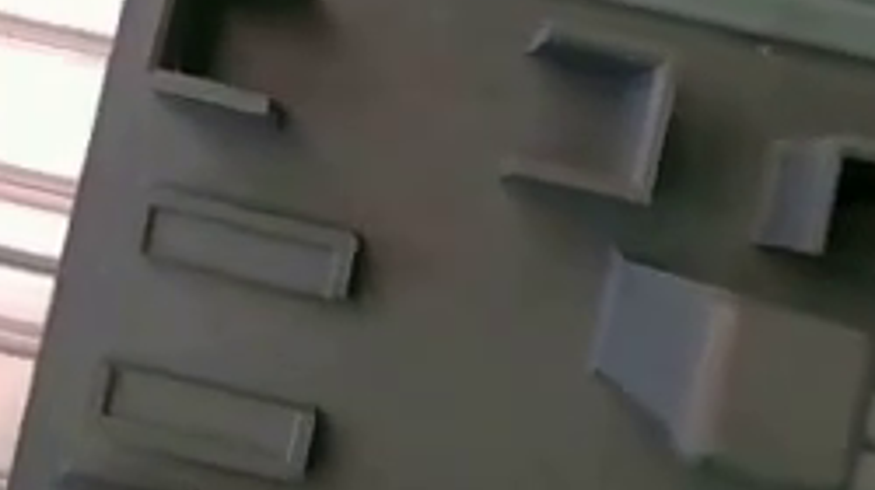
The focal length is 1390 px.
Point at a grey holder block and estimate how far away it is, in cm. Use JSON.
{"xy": [754, 390], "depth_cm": 23.0}
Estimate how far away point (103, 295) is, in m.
0.365
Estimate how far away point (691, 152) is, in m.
0.371
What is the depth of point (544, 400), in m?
0.367
